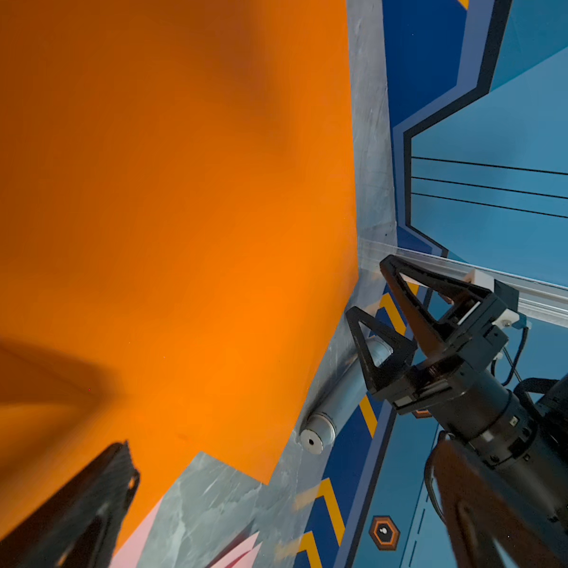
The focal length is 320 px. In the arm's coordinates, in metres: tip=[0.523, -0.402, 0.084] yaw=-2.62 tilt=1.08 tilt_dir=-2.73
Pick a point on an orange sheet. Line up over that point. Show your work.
Orange sheet: at (98, 196)
Spot straight below the gripper: (149, 381)
Gap right in the image ≈ 0.003 m
Gap up in the image ≈ 0.066 m
Image right, in the arm's axes = (cos(yaw), sin(yaw)) = (cos(-2.62), sin(-2.62)) = (-0.867, -0.498)
Image up, in the arm's axes = (-sin(yaw), cos(yaw)) = (0.498, -0.867)
Move = gap right × image right + gap up × image up = 0.003 × (-0.867, -0.498) + 0.066 × (0.498, -0.867) = (0.030, -0.059) m
Target = tip + move = (0.523, -0.402) + (0.030, -0.059) = (0.553, -0.461) m
Length of the move = √(0.030² + (-0.059)²) = 0.066 m
Lined up already (within 0.02 m)? 0.066 ≥ 0.02, so no
